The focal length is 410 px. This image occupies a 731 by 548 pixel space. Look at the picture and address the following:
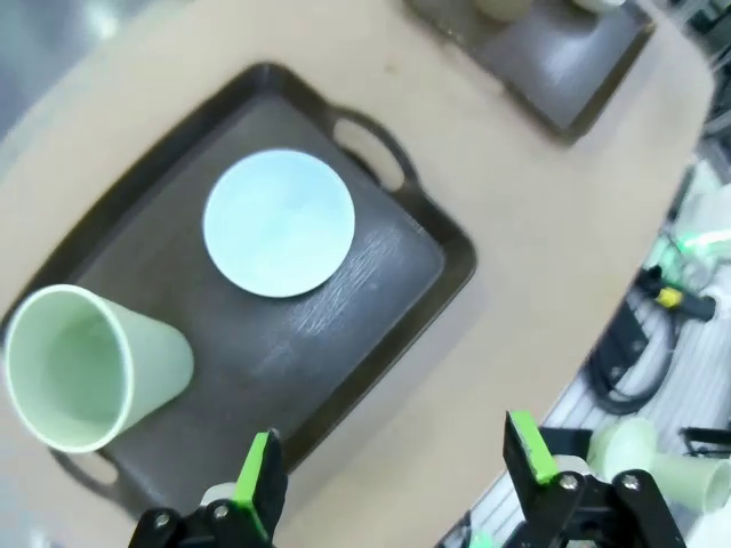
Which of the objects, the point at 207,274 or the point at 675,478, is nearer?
the point at 207,274

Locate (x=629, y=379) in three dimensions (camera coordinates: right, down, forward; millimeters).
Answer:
(421, 158, 556)

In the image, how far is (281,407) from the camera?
0.337m

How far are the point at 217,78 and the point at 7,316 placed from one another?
316 mm

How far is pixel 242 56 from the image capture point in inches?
14.81

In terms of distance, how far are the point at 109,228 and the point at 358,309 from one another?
9.61 inches

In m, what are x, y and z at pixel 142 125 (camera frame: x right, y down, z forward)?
(-0.222, -0.154, 0.353)

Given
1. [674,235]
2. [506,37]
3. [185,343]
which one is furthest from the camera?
[674,235]

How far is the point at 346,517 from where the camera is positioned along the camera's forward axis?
1.097ft

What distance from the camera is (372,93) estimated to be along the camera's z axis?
0.390 meters

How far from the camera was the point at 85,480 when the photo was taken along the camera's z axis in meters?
0.267

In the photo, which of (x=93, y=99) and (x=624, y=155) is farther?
(x=624, y=155)

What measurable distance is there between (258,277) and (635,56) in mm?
575

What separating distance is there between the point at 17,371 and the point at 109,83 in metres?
0.332

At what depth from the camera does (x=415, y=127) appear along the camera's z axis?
0.392 m

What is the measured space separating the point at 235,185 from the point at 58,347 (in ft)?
0.576

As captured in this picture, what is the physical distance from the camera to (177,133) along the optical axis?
1.101 feet

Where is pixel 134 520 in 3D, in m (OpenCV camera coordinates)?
(-0.216, 0.224, 0.299)

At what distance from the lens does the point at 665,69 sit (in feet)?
1.567

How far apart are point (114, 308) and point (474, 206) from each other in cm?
32.4

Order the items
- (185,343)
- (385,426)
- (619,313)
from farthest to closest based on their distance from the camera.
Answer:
(619,313)
(385,426)
(185,343)

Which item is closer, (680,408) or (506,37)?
(506,37)

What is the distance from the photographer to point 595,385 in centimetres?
53.5
